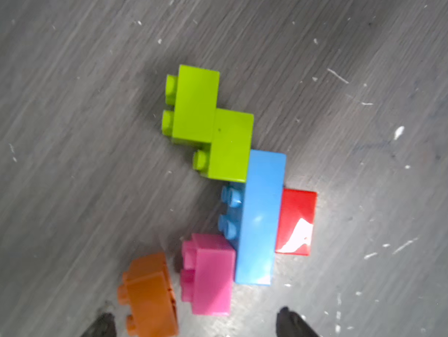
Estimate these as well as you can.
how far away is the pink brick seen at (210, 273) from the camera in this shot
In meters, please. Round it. Its depth is about 0.12 meters.
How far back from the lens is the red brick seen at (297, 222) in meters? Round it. The camera is 0.13 meters from the red brick seen at (297, 222).
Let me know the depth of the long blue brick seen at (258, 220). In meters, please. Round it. 0.12 meters, roughly.
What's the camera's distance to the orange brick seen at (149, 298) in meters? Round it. 0.12 meters, roughly.
